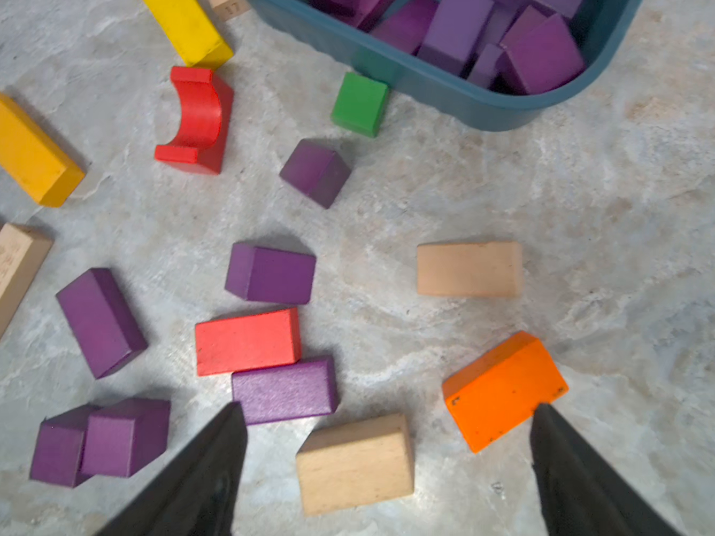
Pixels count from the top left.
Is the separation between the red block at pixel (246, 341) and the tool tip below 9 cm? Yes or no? No
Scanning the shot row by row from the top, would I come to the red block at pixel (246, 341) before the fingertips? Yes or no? Yes
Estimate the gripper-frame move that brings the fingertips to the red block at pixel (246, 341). Left: 9.2 cm, down: 7.4 cm and forward: 10.3 cm
